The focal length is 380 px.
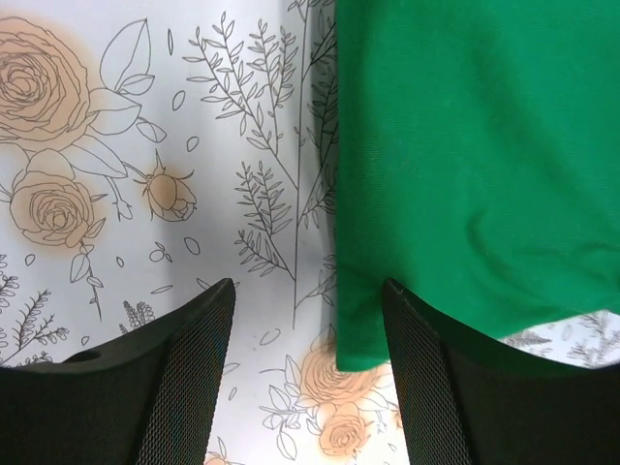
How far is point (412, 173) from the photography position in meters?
0.138

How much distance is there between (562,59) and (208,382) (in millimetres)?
167

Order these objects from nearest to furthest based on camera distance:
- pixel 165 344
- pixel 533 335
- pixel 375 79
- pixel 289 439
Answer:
1. pixel 165 344
2. pixel 375 79
3. pixel 289 439
4. pixel 533 335

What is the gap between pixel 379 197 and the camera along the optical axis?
13.5cm

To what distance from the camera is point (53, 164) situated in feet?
0.424

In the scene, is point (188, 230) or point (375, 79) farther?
point (188, 230)

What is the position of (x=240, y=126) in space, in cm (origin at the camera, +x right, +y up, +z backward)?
(-2.6, 4.1, -14.2)

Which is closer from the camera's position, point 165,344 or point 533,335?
point 165,344

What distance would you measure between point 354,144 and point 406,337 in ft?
0.210

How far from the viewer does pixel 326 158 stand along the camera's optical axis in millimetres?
155

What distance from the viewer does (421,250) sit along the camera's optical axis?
154 millimetres

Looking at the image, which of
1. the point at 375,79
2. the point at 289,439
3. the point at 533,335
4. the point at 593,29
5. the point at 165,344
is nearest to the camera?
the point at 165,344

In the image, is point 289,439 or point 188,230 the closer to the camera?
point 188,230

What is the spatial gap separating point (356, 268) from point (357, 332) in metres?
0.034

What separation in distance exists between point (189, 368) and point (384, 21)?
0.112 metres

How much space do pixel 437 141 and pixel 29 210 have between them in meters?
0.147

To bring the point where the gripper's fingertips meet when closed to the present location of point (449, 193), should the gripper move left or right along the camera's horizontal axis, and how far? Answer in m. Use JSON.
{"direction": "right", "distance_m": 0.057}

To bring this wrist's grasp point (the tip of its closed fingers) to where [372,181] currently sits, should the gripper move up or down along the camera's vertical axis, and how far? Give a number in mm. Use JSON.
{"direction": "up", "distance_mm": 38}

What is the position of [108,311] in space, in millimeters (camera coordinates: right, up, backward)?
(-79, -29, -149)

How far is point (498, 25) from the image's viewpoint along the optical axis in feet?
0.408

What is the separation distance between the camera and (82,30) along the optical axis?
121mm

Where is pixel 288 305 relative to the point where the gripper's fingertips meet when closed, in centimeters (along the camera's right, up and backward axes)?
(-0.8, -1.2, -2.1)

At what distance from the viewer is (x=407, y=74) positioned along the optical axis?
12.3 cm

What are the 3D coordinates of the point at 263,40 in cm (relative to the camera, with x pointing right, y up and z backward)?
(-1.7, 7.1, -13.6)

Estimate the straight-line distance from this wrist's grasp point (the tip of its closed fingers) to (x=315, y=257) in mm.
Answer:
21

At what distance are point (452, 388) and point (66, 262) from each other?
0.137m

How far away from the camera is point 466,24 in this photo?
0.120 metres
